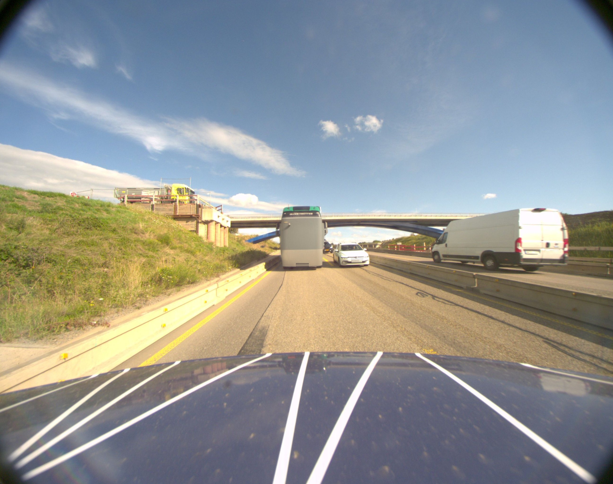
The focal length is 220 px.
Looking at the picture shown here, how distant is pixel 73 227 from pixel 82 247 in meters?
2.52

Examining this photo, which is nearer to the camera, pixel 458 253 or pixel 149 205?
pixel 458 253

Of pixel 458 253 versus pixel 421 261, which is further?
pixel 421 261

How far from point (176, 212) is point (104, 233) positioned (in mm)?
11927

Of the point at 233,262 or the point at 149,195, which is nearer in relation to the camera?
the point at 233,262

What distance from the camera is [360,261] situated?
43.5ft

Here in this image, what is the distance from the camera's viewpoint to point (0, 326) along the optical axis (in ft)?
11.9

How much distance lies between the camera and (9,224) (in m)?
9.73

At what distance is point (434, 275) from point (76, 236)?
17040 mm

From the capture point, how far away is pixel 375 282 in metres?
8.59

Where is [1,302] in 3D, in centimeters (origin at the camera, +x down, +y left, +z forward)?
(128, 676, 476)

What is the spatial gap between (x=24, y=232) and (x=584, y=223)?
22.1 m

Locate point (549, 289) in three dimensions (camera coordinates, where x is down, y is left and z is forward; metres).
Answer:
(1.38, -7.43, 6.63)

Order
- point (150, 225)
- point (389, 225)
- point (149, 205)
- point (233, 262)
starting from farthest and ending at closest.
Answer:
1. point (389, 225)
2. point (149, 205)
3. point (150, 225)
4. point (233, 262)

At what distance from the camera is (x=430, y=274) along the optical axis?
324 inches

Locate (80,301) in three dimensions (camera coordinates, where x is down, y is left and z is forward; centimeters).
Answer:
(136, 544, 516)

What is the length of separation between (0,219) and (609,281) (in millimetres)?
24758

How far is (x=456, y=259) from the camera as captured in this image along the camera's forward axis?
12.3m

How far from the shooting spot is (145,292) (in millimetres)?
6722

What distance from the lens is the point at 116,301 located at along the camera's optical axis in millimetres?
5625

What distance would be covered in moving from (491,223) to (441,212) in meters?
50.5

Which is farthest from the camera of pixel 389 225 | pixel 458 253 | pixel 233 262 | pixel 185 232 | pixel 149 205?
pixel 389 225

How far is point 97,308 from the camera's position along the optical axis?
436 centimetres
